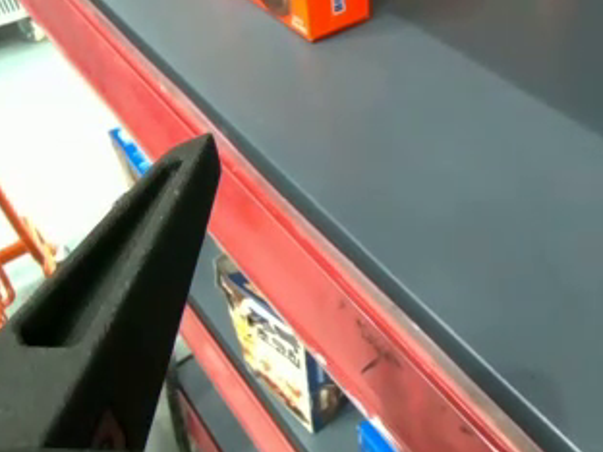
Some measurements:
camera distance: the spot at (18,385) less than the spot at (227,449)? Format: JSON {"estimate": true}
Which is further off, the spot at (457,113) or the spot at (33,339)? Format: JSON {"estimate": "spot at (457,113)"}
I'd like the distance from the camera to the spot at (404,271). Use inches. A rough figure will do. Format: JSON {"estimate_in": 9}
Where along the depth axis is the spot at (140,290), counting from the camera (inches)? A rough figure will do. Format: JSON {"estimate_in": 4}
How far back from the lens is the spot at (55,111) (inches)? A rough figure will do. Format: JSON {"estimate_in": 63}
How far from the spot at (457,113) is the spot at (140,290) (inches)? A rough figure will do. Format: JSON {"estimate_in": 9}
Quick check: how far is the spot at (33,339) from the spot at (404,271) (inches)? A rough figure will do. Format: JSON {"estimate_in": 6}
